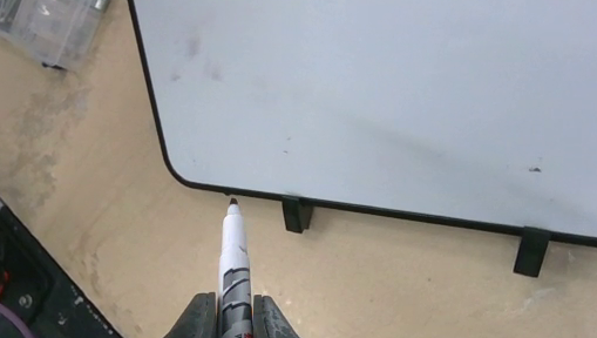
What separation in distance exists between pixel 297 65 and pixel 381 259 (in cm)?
14.3

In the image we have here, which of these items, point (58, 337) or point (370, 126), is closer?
point (370, 126)

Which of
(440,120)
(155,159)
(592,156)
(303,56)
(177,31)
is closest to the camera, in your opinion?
(592,156)

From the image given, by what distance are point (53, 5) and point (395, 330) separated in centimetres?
45.1

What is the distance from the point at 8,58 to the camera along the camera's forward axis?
1.934 ft

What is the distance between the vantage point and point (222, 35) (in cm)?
33.0

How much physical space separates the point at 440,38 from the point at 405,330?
0.608 feet

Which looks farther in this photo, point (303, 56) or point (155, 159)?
point (155, 159)

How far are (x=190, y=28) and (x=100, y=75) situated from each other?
0.700 feet

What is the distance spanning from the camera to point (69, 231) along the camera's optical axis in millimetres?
496

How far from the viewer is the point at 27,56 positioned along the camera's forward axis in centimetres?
57.4

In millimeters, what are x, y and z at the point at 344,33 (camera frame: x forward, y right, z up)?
(293, 24, 74)

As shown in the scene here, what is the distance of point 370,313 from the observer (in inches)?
13.83

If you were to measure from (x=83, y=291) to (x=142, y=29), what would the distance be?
26.5 centimetres

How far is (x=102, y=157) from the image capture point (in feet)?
1.612

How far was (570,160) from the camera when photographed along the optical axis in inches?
10.53

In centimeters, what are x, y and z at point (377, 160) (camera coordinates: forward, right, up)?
(31.6, 4.6, 0.5)

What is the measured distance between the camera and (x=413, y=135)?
0.299 metres

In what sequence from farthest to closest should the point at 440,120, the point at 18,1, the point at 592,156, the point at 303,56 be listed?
the point at 18,1 > the point at 303,56 > the point at 440,120 > the point at 592,156

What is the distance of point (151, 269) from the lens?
1.448ft

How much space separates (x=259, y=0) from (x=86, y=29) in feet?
0.943

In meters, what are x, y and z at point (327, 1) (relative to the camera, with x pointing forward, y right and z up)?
(0.290, 0.015, 0.090)

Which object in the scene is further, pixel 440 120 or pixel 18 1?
pixel 18 1
